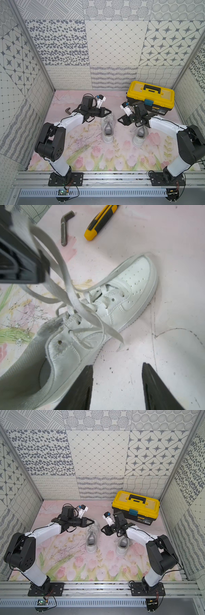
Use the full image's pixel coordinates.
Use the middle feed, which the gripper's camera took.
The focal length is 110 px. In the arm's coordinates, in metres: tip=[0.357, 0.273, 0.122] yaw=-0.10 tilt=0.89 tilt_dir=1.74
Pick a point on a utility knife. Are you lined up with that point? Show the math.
Utility knife: at (99, 222)
Where the gripper would land, going straight down: (136, 363)
Gap right in the image: about -0.075 m
Gap up in the image: about 0.313 m
Image right, in the arm's axes = (cos(yaw), sin(yaw)) = (cos(-0.10), sin(-0.10)) = (0.995, -0.100)
Image up, in the arm's axes = (-sin(yaw), cos(yaw)) = (0.100, 0.995)
Move = gap right * image right + gap up * image up = -0.075 * (0.995, -0.100) + 0.313 * (0.100, 0.995) = (-0.043, 0.319) m
New position = tip + move = (0.357, 0.273) + (-0.043, 0.319) = (0.314, 0.592) m
Length of the move = sqrt((-0.043)^2 + 0.319^2) = 0.322 m
Lined up (within 0.02 m)? 0.322 >= 0.02, so no
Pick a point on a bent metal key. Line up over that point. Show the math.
Bent metal key: at (64, 227)
Where the gripper would land, going straight down: (136, 363)
Gap right in the image: about -0.206 m
Gap up in the image: about 0.361 m
Image right, in the arm's axes = (cos(yaw), sin(yaw)) = (cos(-0.10), sin(-0.10)) = (0.995, -0.100)
Image up, in the arm's axes = (-sin(yaw), cos(yaw)) = (0.100, 0.995)
Move = gap right * image right + gap up * image up = -0.206 * (0.995, -0.100) + 0.361 * (0.100, 0.995) = (-0.169, 0.380) m
New position = tip + move = (0.357, 0.273) + (-0.169, 0.380) = (0.188, 0.653) m
Length of the move = sqrt((-0.169)^2 + 0.380^2) = 0.416 m
Lined up to begin with (within 0.02 m)? 0.416 >= 0.02, so no
